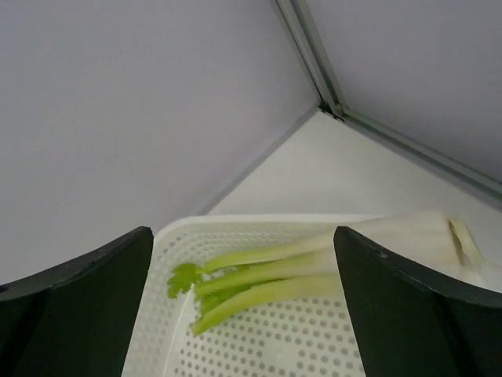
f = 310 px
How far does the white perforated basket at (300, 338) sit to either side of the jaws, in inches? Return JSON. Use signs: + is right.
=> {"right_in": 2.2}
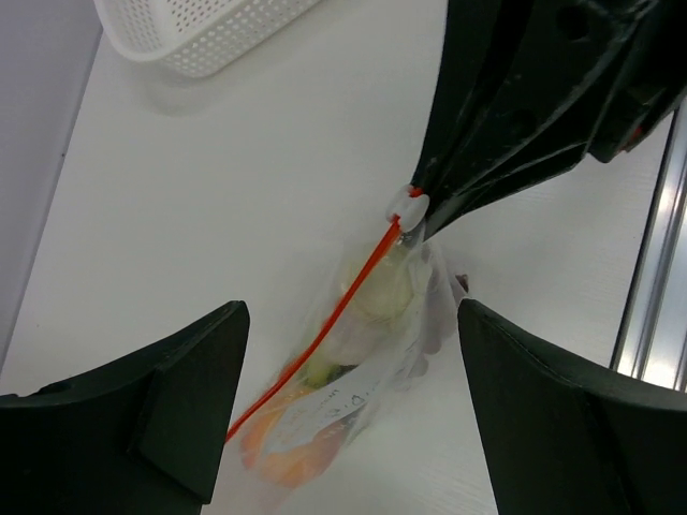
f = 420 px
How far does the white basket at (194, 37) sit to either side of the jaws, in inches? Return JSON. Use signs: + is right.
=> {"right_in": -6.3}
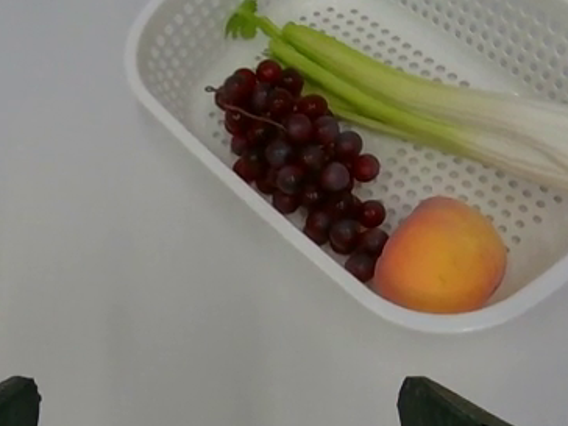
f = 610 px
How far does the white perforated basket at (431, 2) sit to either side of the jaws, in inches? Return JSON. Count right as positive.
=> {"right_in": 6.3}
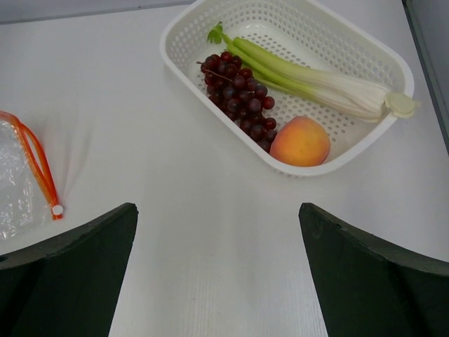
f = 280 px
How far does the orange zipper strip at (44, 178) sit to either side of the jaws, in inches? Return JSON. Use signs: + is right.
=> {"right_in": -11.6}
